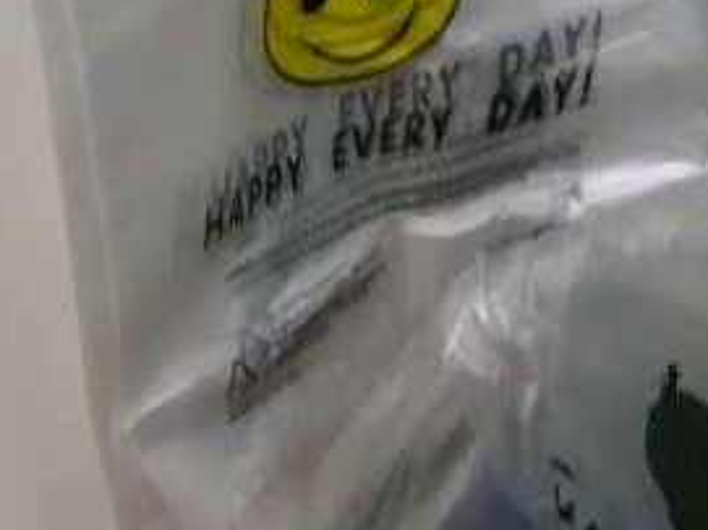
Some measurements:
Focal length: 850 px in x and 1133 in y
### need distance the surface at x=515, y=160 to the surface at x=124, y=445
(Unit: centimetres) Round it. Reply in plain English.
The surface at x=124, y=445 lies at a distance from the surface at x=515, y=160 of about 23 cm.

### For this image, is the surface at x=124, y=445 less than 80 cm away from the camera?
yes

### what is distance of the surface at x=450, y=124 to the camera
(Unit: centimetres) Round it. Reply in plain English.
The range from the camera to the surface at x=450, y=124 is 45 cm.

